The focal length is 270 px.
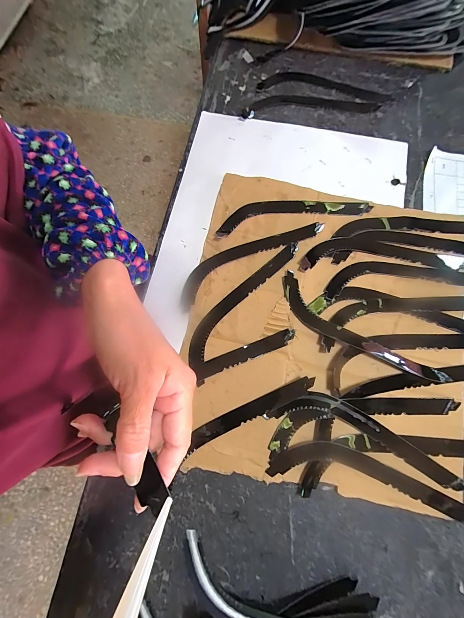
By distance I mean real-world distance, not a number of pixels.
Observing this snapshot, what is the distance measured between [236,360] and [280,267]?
0.13 meters

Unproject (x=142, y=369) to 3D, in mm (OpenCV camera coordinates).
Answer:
(-55, 38, 166)

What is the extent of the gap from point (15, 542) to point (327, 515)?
124.1 centimetres

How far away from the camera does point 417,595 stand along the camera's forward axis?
10.26 inches

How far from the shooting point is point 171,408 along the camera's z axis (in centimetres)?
18.0

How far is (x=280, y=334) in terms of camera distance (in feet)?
1.05

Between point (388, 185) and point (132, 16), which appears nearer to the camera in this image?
point (388, 185)

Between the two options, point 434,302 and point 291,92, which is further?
point 291,92

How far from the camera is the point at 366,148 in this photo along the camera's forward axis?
1.325 feet

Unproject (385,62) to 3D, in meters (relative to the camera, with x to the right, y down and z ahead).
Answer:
(0.259, -0.416, 0.449)

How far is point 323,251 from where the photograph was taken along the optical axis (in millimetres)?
353

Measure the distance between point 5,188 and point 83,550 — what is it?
36.1 centimetres

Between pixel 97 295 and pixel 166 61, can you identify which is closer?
pixel 97 295

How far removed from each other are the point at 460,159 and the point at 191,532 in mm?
604

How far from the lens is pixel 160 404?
0.600 ft

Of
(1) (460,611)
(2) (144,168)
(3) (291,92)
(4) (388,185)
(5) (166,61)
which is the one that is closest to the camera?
(1) (460,611)

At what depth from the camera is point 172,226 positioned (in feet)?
1.22

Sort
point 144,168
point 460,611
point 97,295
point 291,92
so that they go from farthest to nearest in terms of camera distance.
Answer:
point 144,168 > point 291,92 > point 460,611 > point 97,295

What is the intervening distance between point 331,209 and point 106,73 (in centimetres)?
197.5

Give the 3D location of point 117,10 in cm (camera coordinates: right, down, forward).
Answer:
(-75.9, -198.2, 176.9)

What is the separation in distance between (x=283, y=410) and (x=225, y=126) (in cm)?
42.3

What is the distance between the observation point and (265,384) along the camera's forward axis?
307 mm

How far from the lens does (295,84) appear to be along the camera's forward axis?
0.44 m
